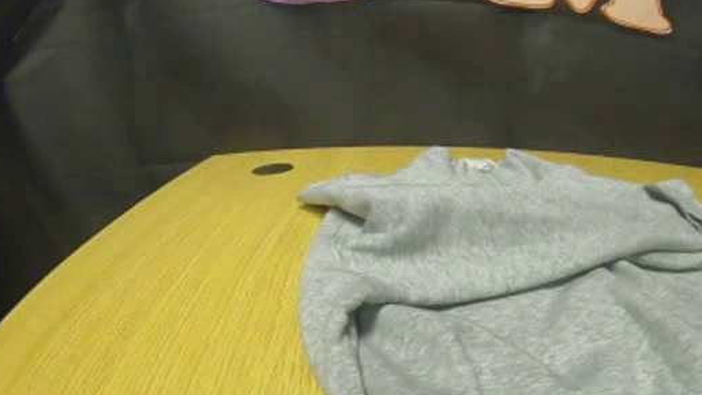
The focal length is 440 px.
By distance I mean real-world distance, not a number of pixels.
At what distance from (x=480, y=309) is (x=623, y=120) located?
0.639 metres

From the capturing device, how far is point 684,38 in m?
0.565

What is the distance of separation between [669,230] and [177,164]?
0.702 metres

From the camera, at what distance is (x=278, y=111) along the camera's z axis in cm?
66.9

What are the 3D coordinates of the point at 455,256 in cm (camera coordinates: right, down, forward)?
(6.6, 4.2, 26.5)

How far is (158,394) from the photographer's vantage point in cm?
16.7

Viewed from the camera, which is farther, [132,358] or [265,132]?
[265,132]

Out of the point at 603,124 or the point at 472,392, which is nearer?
the point at 472,392

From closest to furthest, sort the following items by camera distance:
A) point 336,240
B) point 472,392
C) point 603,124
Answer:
point 472,392, point 336,240, point 603,124

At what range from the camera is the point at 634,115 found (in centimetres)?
64.7

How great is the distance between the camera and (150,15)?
0.600 meters

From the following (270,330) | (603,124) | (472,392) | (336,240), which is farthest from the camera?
(603,124)

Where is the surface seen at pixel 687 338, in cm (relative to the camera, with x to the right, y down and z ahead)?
(16.9, 7.3, 16.0)

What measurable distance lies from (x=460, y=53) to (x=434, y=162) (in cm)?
28.5

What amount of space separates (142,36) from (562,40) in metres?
0.666

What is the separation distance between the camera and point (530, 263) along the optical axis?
0.819 ft

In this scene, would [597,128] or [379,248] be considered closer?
[379,248]

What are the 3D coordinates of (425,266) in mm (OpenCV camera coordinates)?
(45, 47, 257)

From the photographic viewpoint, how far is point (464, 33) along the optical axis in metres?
0.614

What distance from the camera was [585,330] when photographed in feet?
0.611

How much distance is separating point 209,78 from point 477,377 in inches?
25.18

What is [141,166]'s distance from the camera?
703mm

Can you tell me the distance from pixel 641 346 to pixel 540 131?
58.7 cm
